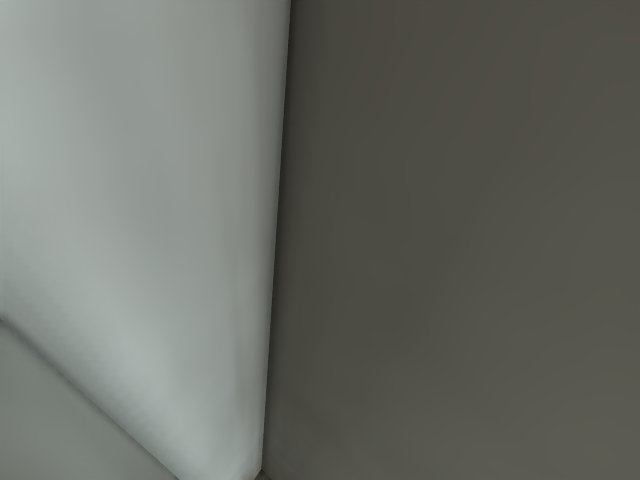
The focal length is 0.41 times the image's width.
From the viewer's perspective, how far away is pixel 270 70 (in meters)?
0.21

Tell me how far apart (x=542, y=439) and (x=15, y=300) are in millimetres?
421

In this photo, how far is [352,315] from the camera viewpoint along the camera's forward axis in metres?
0.34

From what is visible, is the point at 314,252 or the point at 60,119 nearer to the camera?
the point at 60,119

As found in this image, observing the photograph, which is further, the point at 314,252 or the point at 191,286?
the point at 314,252

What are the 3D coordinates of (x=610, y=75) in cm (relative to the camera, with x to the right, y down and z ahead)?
(13.8, -7.8, 13.1)

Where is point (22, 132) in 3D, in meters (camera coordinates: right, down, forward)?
(-0.127, -0.046, 0.118)

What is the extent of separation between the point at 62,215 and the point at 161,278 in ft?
0.29

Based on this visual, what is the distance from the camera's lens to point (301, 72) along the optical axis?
22.0cm

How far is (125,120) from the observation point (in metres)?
0.15

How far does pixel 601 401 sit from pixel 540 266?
0.13m

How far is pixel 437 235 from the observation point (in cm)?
22.2

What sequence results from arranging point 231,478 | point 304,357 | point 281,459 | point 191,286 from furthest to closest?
point 281,459
point 231,478
point 304,357
point 191,286

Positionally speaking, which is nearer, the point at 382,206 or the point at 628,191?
the point at 628,191

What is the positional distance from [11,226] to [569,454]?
443 millimetres

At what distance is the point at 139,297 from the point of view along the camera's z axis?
21.3cm

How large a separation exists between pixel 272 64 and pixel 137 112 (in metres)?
0.11

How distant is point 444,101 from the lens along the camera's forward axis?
6.87 inches

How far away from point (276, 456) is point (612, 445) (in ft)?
3.52

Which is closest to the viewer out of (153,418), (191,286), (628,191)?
(628,191)

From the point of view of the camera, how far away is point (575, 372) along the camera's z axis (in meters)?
0.21

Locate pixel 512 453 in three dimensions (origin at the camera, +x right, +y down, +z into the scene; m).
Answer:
(0.206, 0.228, 0.296)

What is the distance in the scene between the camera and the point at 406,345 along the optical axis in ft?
1.01
